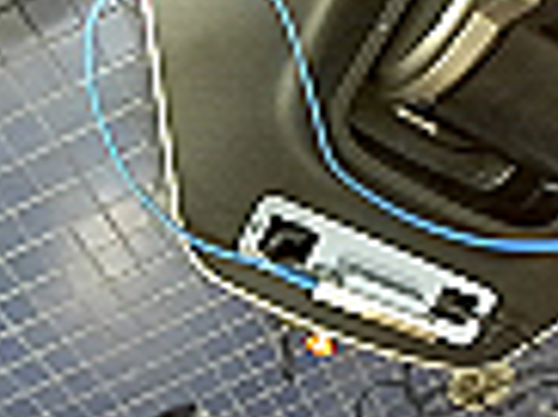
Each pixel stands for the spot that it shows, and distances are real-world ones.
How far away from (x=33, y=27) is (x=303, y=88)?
0.42 meters

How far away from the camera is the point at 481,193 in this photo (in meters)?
0.47

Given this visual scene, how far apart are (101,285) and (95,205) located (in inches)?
4.95

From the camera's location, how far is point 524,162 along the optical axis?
1.203 feet

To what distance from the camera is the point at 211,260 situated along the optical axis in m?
0.40

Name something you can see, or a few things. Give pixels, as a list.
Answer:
- blue cable (113, 144)

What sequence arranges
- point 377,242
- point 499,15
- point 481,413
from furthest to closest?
point 481,413
point 377,242
point 499,15

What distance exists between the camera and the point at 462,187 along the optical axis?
45.7 cm

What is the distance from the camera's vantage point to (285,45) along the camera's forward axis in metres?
0.37

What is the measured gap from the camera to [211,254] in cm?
40.2

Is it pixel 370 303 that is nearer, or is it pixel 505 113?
pixel 505 113

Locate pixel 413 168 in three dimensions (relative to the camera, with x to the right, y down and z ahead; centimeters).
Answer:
(10.5, -3.1, 42.9)

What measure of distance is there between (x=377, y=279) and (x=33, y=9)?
502 millimetres

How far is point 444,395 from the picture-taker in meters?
1.00

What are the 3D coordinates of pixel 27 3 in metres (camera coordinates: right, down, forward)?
(-0.287, -0.235, 0.628)

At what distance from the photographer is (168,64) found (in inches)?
13.95

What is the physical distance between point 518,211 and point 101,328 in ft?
2.03

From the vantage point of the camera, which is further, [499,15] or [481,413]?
[481,413]
